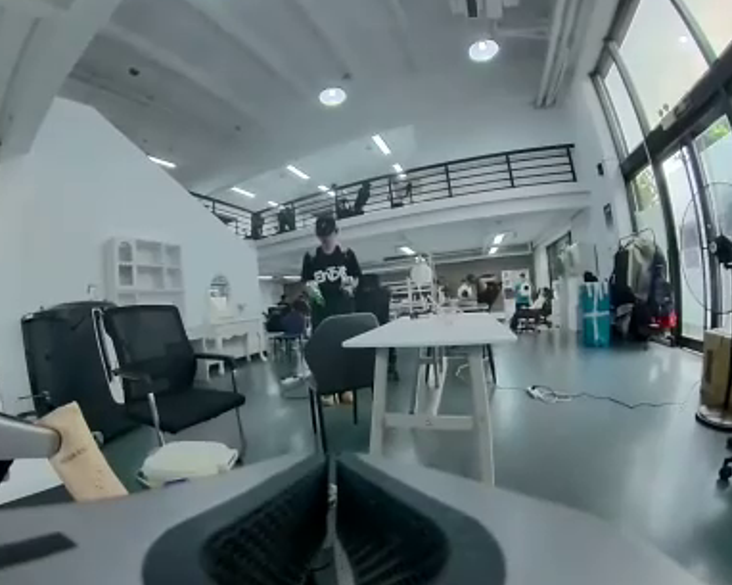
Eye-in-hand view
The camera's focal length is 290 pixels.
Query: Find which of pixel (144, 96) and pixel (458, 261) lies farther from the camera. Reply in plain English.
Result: Pixel (458, 261) sits farther back.
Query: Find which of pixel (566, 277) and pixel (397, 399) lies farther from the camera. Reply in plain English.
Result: Pixel (566, 277) sits farther back.
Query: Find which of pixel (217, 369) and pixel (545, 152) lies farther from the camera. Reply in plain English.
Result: Pixel (545, 152) sits farther back.
